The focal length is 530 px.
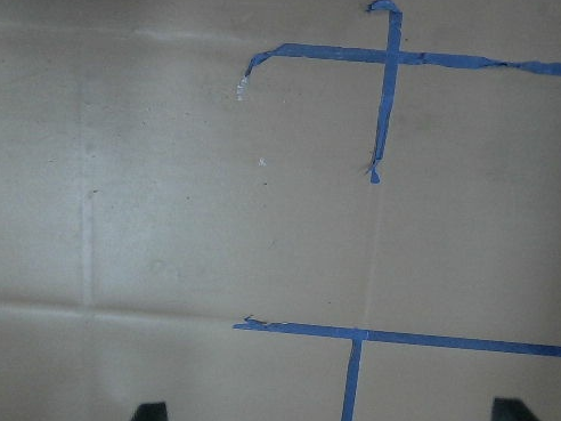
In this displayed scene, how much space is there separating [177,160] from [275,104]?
0.313 ft

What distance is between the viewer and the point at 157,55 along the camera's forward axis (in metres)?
0.430

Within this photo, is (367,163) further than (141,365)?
No

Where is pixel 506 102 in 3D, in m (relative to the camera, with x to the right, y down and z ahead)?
(0.183, -0.087, 0.422)

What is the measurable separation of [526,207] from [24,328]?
462 mm

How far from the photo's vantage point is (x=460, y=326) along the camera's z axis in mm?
468

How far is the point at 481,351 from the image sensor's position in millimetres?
472

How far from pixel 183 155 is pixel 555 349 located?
373 mm

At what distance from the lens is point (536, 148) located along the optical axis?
1.408 ft

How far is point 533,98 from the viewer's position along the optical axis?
420 mm

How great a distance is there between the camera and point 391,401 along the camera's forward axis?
0.488m

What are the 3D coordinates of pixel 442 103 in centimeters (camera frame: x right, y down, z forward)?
(13.2, -8.7, 42.6)

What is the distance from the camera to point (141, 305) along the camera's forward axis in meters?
0.480

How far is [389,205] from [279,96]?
0.130 meters

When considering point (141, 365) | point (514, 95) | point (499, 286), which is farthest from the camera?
point (141, 365)

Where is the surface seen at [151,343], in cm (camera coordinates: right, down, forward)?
(-12.0, 12.4, 48.9)

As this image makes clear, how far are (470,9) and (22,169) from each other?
0.392 metres

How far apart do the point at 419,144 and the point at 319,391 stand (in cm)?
24.4

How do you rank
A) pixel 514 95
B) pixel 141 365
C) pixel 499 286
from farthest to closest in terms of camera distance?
pixel 141 365 → pixel 499 286 → pixel 514 95

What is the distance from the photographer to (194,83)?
433 millimetres

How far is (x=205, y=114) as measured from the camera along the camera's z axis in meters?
0.439

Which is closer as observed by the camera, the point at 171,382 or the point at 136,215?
the point at 136,215
